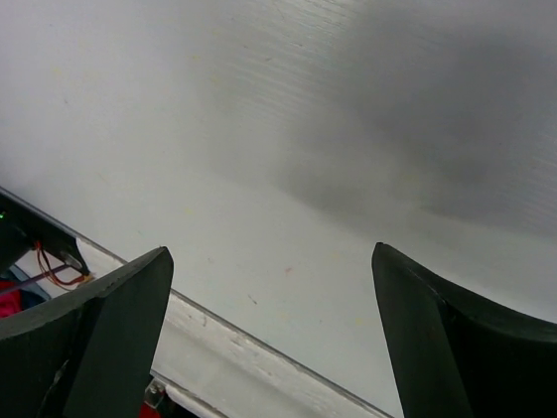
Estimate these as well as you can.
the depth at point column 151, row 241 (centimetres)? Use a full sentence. Relative to the camera, point column 151, row 241 sits at a depth of 32.2 centimetres.
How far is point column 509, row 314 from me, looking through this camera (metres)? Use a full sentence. The distance from the camera to point column 509, row 314 is 0.080 metres.
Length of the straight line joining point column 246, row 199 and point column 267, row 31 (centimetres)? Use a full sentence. The distance separating point column 246, row 199 and point column 267, row 31 is roughly 9.7 centimetres.
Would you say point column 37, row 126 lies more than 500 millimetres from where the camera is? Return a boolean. false
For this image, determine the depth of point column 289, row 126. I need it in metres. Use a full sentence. The distance from the camera to point column 289, row 126 is 0.164 metres.
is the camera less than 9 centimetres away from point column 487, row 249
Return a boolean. false
